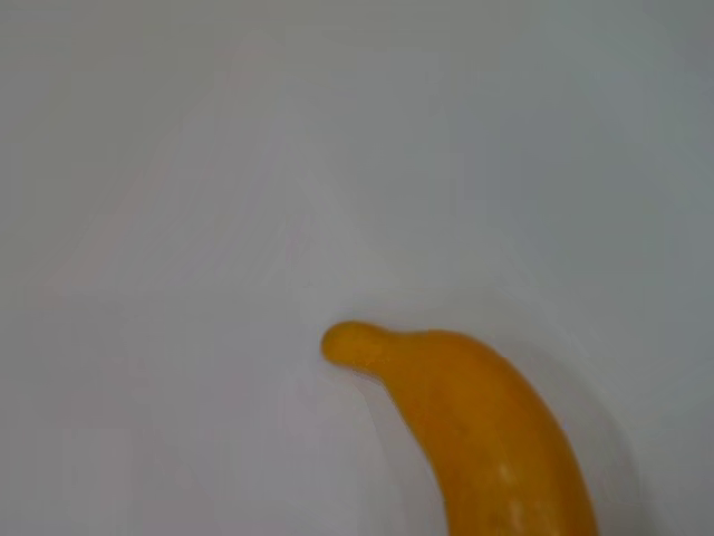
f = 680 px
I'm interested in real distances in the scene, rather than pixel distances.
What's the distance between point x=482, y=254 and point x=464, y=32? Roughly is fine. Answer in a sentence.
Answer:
The estimated distance from point x=464, y=32 to point x=482, y=254 is 0.10 m.
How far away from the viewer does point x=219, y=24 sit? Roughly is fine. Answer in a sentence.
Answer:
From the lens, point x=219, y=24 is about 0.33 m away.
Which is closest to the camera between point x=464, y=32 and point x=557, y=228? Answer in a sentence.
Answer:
From the camera's viewpoint, the closer of point x=464, y=32 and point x=557, y=228 is point x=557, y=228.
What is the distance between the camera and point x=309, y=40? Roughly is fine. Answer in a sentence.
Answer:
Point x=309, y=40 sits 0.31 m from the camera.
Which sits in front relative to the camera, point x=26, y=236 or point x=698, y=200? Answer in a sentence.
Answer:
Between point x=26, y=236 and point x=698, y=200, the one closer to the camera is point x=698, y=200.
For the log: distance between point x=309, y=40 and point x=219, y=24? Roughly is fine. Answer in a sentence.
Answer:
The real-world distance between point x=309, y=40 and point x=219, y=24 is approximately 0.05 m.
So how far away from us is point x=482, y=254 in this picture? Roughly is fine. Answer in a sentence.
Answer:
The depth at point x=482, y=254 is 0.24 m.
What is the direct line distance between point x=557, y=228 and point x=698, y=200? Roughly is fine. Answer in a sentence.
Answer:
Measured point to point, point x=557, y=228 and point x=698, y=200 are 0.04 m apart.
